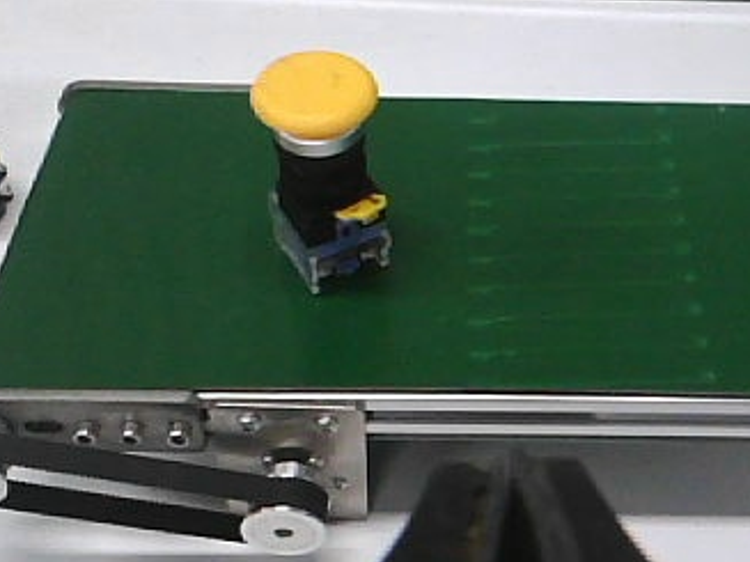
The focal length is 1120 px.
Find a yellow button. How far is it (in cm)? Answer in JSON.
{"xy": [313, 97], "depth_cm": 33.8}
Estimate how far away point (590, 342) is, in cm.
36.9
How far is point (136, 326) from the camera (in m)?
0.367
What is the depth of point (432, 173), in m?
0.422
